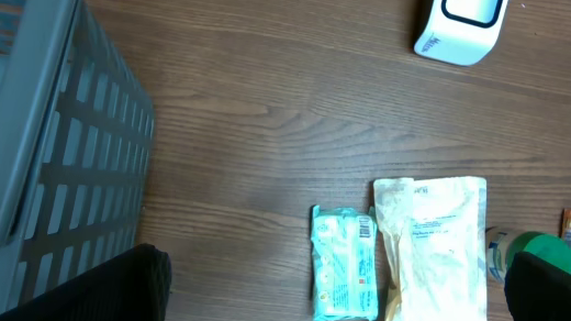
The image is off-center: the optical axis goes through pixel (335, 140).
From the gripper's fingertips, what is the position of the teal packet, in inches? Axes: x right, y forward, z up.

(0.5, 12.1, -2.6)

